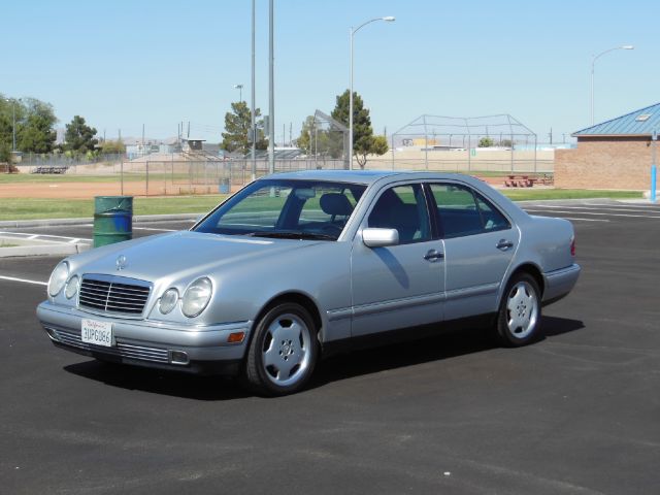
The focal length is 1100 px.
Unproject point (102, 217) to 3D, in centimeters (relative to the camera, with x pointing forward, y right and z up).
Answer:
(1530, -317, 42)

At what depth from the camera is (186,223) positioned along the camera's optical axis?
2694 cm

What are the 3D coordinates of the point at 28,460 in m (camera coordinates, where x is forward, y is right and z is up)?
(5.79, -1.59, -1.12)

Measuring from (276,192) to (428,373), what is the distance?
1948 mm

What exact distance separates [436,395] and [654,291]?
22.1 feet

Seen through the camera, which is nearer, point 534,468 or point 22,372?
point 534,468

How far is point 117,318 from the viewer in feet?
23.6

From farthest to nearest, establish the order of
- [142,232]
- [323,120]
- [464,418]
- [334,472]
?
[323,120]
[142,232]
[464,418]
[334,472]

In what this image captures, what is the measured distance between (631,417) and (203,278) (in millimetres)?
2852

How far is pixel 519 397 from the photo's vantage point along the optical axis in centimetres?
743

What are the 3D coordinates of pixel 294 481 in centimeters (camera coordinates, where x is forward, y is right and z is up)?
(547, -18, -117)

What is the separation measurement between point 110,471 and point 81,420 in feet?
3.83

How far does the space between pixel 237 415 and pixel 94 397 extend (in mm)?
1096

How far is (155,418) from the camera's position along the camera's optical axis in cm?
675

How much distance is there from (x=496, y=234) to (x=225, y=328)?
3001mm

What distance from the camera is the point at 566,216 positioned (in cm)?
3097

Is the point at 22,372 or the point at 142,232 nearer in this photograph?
the point at 22,372

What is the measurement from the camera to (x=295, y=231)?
8156 millimetres

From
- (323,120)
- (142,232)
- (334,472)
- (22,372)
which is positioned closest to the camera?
(334,472)

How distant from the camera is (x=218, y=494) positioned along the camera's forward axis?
5246 millimetres

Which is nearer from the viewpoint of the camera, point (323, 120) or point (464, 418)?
point (464, 418)

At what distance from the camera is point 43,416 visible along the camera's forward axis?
6809mm

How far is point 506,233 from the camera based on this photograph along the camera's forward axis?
9180 millimetres
